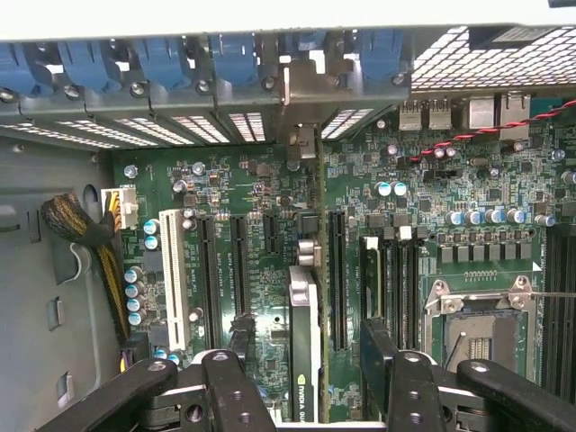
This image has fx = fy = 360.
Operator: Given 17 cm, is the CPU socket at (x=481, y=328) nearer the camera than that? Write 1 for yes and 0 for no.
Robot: 0
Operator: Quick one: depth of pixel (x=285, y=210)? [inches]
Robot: 8.8 in.
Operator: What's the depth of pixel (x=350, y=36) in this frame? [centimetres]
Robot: 10.4 cm.
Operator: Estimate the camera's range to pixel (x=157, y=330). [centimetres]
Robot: 22.5 cm.
